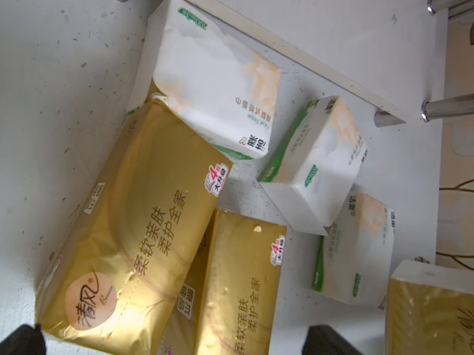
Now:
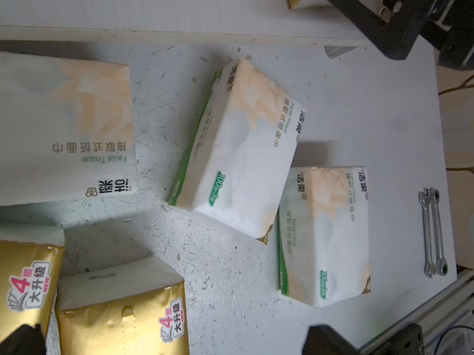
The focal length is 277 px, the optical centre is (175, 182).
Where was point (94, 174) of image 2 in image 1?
[250, 129]
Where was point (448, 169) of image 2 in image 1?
[437, 252]
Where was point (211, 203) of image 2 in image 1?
[306, 184]
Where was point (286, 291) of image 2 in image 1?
[319, 288]
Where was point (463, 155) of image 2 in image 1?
[449, 243]
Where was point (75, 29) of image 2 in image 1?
[268, 32]
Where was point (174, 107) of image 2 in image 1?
[277, 114]
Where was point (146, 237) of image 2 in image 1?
[238, 201]
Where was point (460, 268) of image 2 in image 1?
hidden
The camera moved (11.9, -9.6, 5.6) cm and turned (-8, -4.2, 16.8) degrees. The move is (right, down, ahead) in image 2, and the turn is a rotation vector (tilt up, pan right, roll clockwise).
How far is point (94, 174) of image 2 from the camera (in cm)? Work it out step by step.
In image 1: (250, 129)
Lens distortion: small
Without the rotation = (250, 129) rotated by (8, 4.2, -16.8) degrees = (250, 62)
Parallax in x = 250 - 94 = 156 px
Pixels from centre = 250 - 175 = 75 px
Depth = (focal length * move right - pixels from centre * move ahead) / parallax = (277 * 11.9 - 75 * 5.6) / 156 = (3296.3 - 420) / 156 = 2876.3 / 156 = 18.4 cm
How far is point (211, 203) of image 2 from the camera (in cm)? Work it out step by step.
In image 1: (306, 184)
Lens distortion: small
Without the rotation = (306, 184) rotated by (8, 4.2, -16.8) degrees = (323, 102)
Parallax in x = 323 - 211 = 112 px
Pixels from centre = 323 - 175 = 148 px
Depth = (focal length * move right - pixels from centre * move ahead) / parallax = (277 * 11.9 - 148 * 5.6) / 112 = (3296.3 - 828.8) / 112 = 2467.5 / 112 = 22.0 cm
